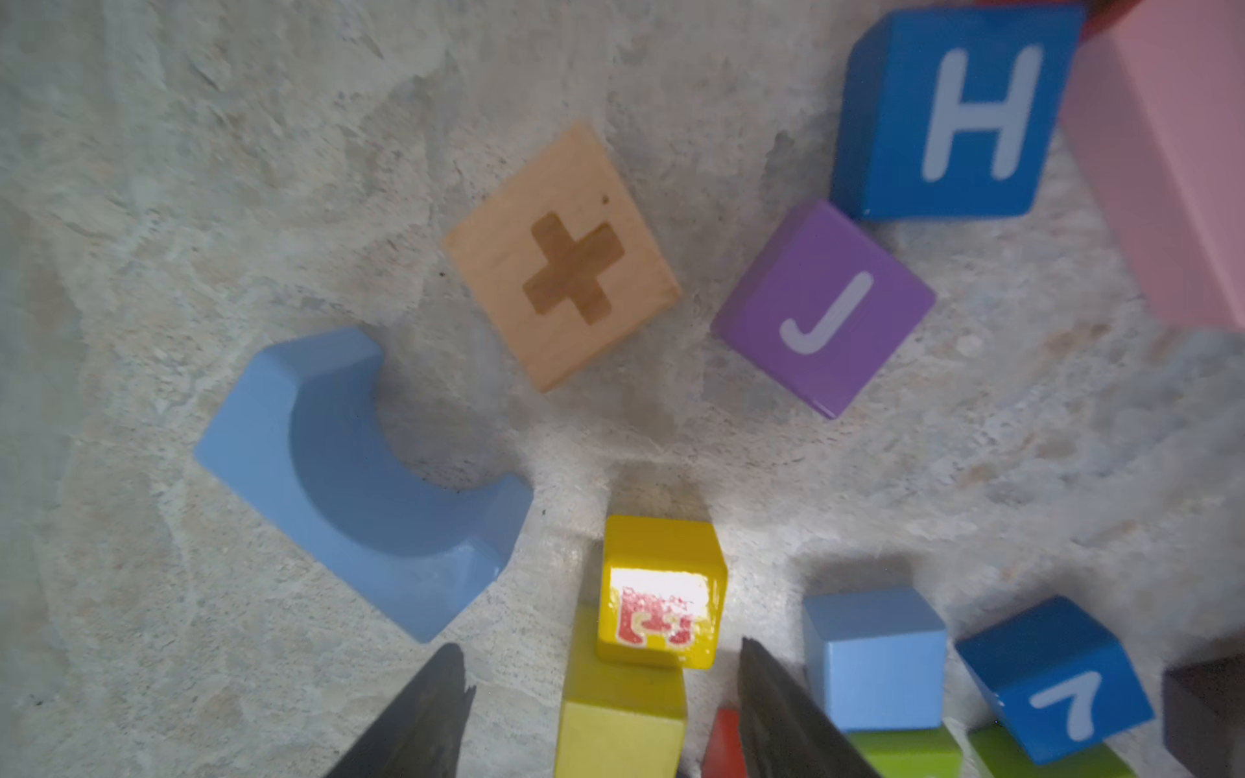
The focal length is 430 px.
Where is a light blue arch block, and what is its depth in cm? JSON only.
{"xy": [417, 541], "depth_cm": 9.3}
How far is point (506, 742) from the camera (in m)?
0.143
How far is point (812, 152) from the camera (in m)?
0.088
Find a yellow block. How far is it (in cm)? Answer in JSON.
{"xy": [624, 703], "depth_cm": 10.0}
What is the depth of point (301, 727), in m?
0.147
